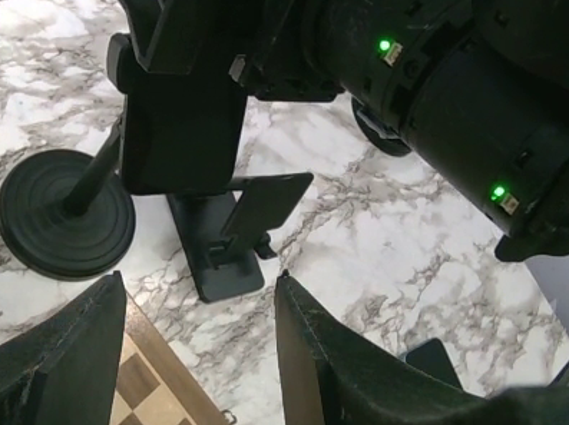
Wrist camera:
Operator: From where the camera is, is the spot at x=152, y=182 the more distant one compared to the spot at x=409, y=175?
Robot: no
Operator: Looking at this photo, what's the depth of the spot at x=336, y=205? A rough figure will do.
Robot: Approximately 65 centimeters.
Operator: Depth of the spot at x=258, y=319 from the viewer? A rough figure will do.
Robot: Looks like 52 centimeters.
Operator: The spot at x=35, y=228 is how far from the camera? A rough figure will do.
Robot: About 41 centimeters from the camera.
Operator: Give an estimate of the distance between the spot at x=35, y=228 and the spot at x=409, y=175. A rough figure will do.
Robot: Approximately 49 centimeters.
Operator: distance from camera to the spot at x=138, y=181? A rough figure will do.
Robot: I'd estimate 31 centimeters.
